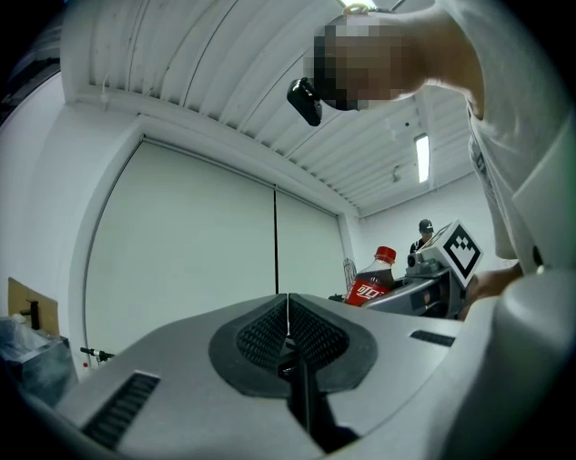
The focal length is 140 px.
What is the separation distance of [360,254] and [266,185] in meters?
2.436

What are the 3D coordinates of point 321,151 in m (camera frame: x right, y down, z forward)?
(0.472, -1.108, 1.749)

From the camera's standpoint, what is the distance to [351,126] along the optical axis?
137.2cm

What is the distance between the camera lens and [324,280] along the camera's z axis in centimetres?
204.2

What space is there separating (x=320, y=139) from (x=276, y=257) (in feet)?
5.280

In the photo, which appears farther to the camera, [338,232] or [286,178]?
[338,232]

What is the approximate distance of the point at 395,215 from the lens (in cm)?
277.6

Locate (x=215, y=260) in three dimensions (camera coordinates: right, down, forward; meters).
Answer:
(-0.665, 0.279, 1.156)

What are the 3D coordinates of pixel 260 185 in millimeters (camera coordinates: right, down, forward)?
(-364, -603, 1767)

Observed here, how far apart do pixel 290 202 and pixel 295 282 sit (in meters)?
1.153

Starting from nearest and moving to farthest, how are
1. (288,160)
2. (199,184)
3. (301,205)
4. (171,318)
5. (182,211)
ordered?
(171,318) < (182,211) < (199,184) < (288,160) < (301,205)

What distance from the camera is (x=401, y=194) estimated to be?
261.7cm

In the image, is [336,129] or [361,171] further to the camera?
[361,171]

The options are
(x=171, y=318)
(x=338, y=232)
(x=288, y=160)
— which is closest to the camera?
(x=171, y=318)

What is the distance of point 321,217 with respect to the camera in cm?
252.4

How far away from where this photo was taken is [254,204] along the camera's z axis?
1619 millimetres

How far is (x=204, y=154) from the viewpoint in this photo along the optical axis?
1.287m

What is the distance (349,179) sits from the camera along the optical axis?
229.7 centimetres

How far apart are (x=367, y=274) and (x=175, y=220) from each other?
4.541 feet

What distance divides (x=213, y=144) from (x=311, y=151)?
4.110ft

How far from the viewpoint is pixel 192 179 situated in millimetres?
1186

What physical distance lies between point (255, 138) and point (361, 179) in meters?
1.949
